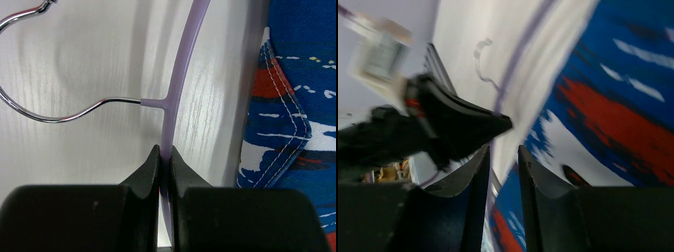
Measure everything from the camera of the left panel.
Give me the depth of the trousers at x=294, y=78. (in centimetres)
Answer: 12.5
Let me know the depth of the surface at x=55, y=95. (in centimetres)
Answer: 13.5
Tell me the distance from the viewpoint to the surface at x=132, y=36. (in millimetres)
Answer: 134
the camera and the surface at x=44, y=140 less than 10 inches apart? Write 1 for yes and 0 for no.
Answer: 1
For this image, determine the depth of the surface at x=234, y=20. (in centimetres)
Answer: 14.4
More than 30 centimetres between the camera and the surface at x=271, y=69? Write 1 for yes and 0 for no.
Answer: 0
